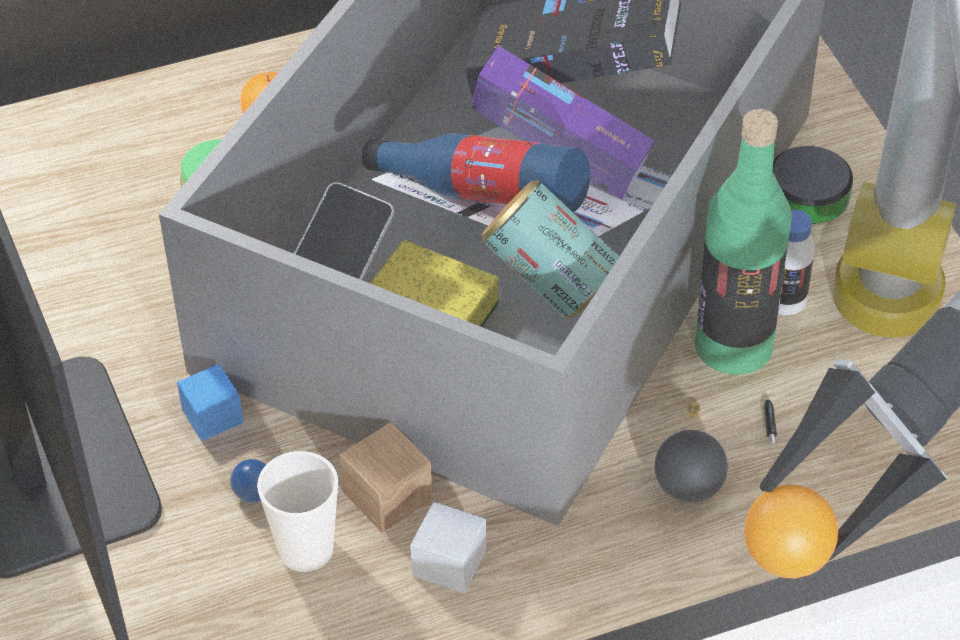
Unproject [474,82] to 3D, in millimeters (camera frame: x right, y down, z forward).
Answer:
(-5, -233, 2178)

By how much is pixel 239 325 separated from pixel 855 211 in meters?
0.587

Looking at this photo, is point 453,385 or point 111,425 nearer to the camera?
point 453,385

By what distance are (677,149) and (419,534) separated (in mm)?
586

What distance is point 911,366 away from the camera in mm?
1777

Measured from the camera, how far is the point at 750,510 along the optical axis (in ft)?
5.759

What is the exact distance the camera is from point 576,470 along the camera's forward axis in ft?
6.578

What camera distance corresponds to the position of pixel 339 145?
2248 mm

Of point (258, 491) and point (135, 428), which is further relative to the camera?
point (135, 428)

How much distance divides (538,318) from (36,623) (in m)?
0.567

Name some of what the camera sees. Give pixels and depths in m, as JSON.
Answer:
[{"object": "block", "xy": [210, 402], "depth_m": 2.059}, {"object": "bottle", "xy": [484, 167], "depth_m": 2.047}]

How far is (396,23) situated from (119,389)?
0.474m

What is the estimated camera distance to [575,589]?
6.471 feet

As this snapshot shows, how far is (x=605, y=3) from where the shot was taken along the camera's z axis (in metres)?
2.214

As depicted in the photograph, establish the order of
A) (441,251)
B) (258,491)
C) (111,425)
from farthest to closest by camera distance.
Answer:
(441,251), (111,425), (258,491)

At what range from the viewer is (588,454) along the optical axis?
202.4cm

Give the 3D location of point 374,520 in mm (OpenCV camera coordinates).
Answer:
(-96, 182, 2014)

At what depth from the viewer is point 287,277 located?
1.947 m
